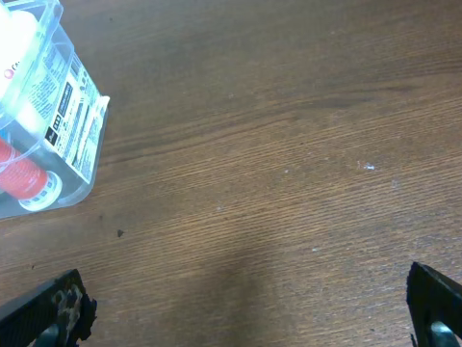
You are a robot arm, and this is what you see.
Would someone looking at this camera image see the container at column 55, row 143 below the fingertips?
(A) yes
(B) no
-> (B) no
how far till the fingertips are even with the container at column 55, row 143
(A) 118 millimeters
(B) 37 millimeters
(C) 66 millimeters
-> (A) 118 millimeters
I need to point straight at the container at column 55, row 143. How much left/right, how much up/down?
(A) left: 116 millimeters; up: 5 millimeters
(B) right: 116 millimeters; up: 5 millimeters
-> (A) left: 116 millimeters; up: 5 millimeters
